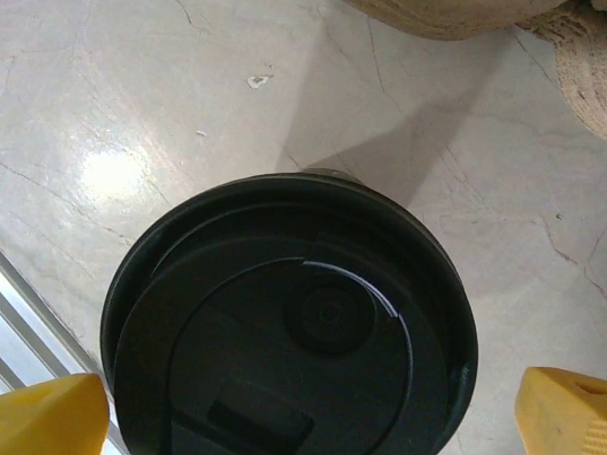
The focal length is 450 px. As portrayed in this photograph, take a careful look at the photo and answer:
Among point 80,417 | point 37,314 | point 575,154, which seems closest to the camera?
point 80,417

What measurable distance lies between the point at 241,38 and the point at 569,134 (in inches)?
5.73

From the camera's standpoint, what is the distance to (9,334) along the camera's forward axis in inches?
9.67

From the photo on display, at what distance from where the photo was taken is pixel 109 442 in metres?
0.259

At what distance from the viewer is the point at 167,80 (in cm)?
19.9

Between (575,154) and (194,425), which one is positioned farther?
(575,154)

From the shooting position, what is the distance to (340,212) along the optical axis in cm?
9.6

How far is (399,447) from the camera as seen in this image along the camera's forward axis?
9.5 cm

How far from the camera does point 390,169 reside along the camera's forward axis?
0.653 feet

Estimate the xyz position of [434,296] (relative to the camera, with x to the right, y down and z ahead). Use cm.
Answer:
(2.9, 1.5, 9.7)

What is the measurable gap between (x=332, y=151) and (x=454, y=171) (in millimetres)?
55

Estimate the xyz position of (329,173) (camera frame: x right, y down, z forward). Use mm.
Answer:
(12, -25, 202)

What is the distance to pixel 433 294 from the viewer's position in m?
0.097

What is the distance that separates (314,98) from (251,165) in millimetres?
41

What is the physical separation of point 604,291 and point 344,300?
175 mm

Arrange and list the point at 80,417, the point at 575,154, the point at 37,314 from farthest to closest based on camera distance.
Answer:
the point at 37,314, the point at 575,154, the point at 80,417

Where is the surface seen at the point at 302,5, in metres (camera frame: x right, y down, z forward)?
(0.000, -0.093, 0.184)

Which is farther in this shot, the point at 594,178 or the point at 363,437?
the point at 594,178

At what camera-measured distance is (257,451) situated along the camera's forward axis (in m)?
0.097

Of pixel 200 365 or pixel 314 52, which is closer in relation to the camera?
pixel 200 365

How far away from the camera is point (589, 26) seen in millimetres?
115

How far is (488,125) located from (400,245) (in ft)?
0.395
